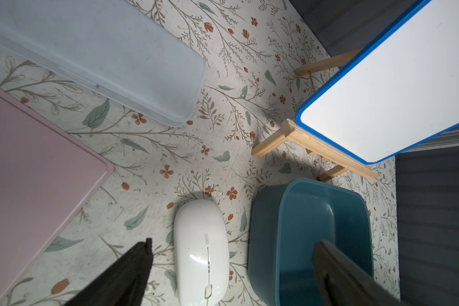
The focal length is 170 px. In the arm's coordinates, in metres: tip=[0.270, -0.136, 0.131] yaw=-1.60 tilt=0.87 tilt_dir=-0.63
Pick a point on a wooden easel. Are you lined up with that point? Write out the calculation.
Wooden easel: pixel (290, 132)
Spot straight below the gripper: (175, 223)
Gap right in the picture ≈ 0.103 m
Gap up in the picture ≈ 0.092 m
Picture right, in the arm's axes = (cos(yaw), sin(yaw)) = (cos(-1.60), sin(-1.60)) = (-0.029, -1.000)
Picture up, in the arm's axes = (-sin(yaw), cos(yaw)) = (1.000, -0.029)
Move = gap right × picture right + gap up × picture up = 0.103 × (-0.029, -1.000) + 0.092 × (1.000, -0.029) = (0.089, -0.106) m
New position = tip + move = (0.270, -0.136) + (0.089, -0.106) = (0.359, -0.242) m
Distance to move = √(0.089² + (-0.106)²) = 0.138 m
Lined up (within 0.02 m)? 0.138 ≥ 0.02, so no
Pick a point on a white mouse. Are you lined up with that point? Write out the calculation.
White mouse: pixel (200, 232)
Spot straight below the gripper: (175, 223)
Gap right in the picture ≈ 0.022 m
Gap up in the picture ≈ -0.009 m
Picture right, in the arm's axes = (cos(yaw), sin(yaw)) = (cos(-1.60), sin(-1.60)) = (-0.029, -1.000)
Picture up, in the arm's axes = (-sin(yaw), cos(yaw)) = (1.000, -0.029)
Move = gap right × picture right + gap up × picture up = 0.022 × (-0.029, -1.000) + (-0.009) × (1.000, -0.029) = (-0.010, -0.022) m
New position = tip + move = (0.270, -0.136) + (-0.010, -0.022) = (0.260, -0.158) m
Distance to move = √((-0.010)² + (-0.022)²) = 0.024 m
Lined up (within 0.02 m)? 0.024 ≥ 0.02, so no
